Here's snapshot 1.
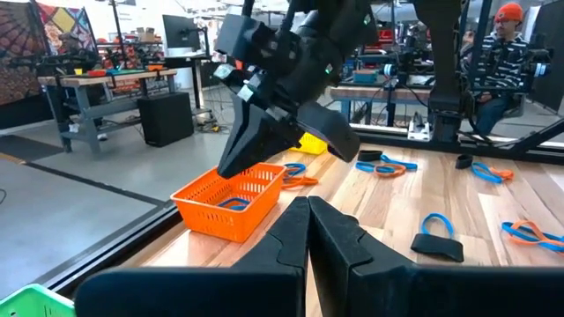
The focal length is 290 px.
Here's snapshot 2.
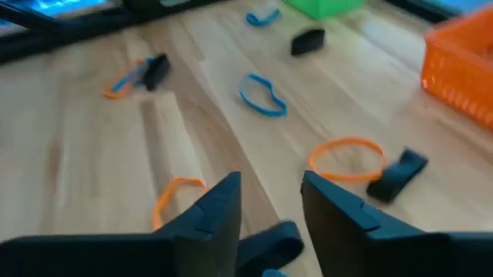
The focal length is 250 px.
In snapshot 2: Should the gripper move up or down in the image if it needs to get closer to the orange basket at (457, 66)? Up
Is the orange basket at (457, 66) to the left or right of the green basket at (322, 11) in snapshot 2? Right
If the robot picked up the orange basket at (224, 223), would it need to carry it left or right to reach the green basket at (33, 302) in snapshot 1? Left
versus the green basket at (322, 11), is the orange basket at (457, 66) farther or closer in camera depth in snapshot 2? Closer
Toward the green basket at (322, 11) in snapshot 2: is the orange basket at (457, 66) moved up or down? Up
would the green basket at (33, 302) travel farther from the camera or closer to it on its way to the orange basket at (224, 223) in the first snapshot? Farther
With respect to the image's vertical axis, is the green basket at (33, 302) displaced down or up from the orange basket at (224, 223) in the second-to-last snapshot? Down
